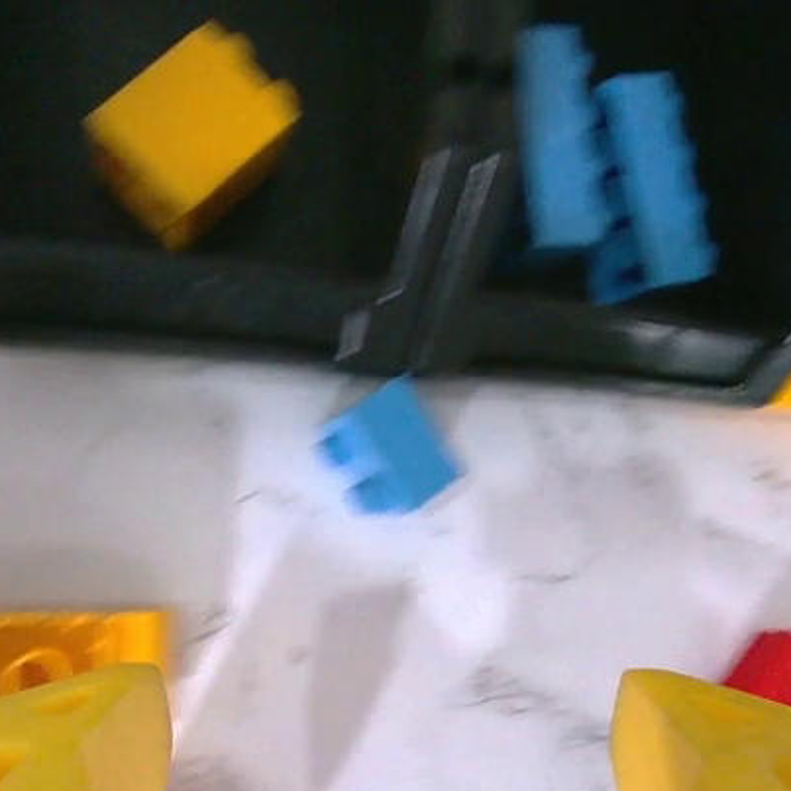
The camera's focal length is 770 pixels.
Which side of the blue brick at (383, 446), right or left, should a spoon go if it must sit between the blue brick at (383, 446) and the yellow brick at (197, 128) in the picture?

left

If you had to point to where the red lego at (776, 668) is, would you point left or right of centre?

right

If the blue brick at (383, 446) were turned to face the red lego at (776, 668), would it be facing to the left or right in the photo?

right

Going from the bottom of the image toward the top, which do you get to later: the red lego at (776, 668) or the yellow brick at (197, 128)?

the yellow brick

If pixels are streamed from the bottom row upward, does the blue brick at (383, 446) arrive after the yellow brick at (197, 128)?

no

